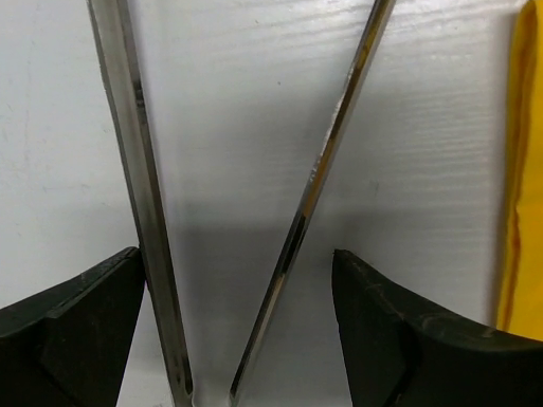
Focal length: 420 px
Q: How far into the scene is the spot at x=363, y=1, counting from the camera? Use cm. Format: JSON
A: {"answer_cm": 12.4}
Q: So how far away from us is the spot at x=204, y=372 in this picture? Use cm. Format: JSON
A: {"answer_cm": 17.8}
Q: Taking depth into account, what's the distance between the spot at x=236, y=30 and the spot at x=363, y=1? Use cm. Format: JSON
A: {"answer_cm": 3.9}
Q: What is the distance between the camera and the spot at x=255, y=172? Use cm. Format: JSON
A: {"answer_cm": 14.6}
Q: What distance is the spot at x=115, y=266 from the camera at? Use cm. Format: JSON
A: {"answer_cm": 11.9}
Q: What's the camera's distance to the spot at x=535, y=192? Use cm. Format: JSON
A: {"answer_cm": 12.4}
Q: From the spot at x=255, y=172, how far is the spot at x=115, y=266? Use cm. Format: JSON
A: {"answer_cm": 5.6}
Q: Distance from the spot at x=204, y=372 to the spot at x=118, y=310? Use cm. Format: JSON
A: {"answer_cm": 7.5}
